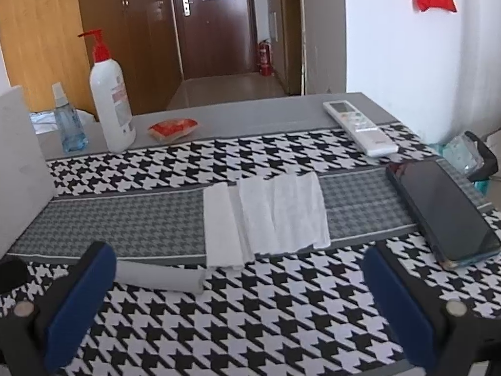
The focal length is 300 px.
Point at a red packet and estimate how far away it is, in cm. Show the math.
Pixel: (172, 128)
Opposite edges: (150, 137), (197, 121)
Size in pixels = √((197 − 150)² + (137 − 121)²) = 50 px
Real size ≈ 8.4 cm
Depth = focal length × real size / size in pixels = 300 × 8.4 / 50 = 50.4 cm
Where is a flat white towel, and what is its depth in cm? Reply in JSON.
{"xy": [270, 219], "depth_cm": 28.2}
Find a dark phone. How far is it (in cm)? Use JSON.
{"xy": [443, 212], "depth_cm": 24.4}
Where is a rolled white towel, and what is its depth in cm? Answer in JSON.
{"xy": [160, 274], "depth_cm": 22.8}
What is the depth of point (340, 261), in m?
0.234
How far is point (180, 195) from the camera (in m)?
0.344
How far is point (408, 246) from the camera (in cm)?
23.3
